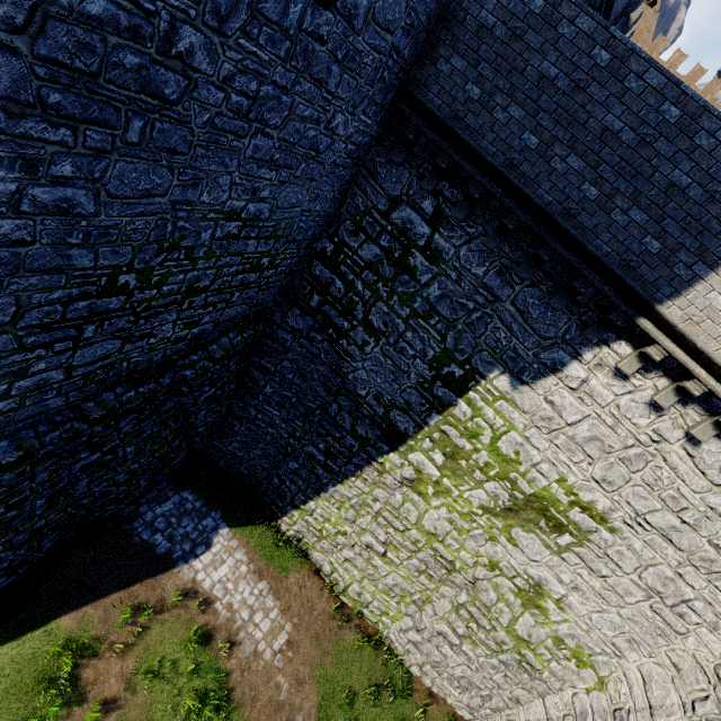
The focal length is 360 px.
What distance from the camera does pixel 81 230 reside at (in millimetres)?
4809

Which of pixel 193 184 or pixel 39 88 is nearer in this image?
pixel 39 88

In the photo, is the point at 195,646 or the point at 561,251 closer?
the point at 561,251

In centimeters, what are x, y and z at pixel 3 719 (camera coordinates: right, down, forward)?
(-770, 775, 779)

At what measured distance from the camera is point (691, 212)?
6.32m

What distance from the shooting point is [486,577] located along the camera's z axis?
37.5 feet

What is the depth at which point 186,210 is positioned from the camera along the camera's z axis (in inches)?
232

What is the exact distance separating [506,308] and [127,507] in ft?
40.8

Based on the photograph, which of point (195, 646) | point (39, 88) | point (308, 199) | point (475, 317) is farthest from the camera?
point (195, 646)

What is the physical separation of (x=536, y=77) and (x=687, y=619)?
13.1 m

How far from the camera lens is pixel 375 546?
486 inches

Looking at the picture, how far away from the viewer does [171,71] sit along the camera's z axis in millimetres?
4180

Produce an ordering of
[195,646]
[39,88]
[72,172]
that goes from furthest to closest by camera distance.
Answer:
[195,646]
[72,172]
[39,88]

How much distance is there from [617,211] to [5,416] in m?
11.7

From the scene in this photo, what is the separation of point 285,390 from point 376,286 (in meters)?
4.74

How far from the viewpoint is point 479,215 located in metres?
8.27

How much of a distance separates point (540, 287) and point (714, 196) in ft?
10.0

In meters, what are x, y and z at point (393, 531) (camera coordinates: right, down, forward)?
(1.11, 5.70, 12.05)

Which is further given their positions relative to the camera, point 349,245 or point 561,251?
point 349,245

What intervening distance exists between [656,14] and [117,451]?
6348 cm

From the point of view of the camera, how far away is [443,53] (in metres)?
7.16

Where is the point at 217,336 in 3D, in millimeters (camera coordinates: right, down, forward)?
(-3919, -666, 9914)

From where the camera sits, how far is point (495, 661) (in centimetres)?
1177
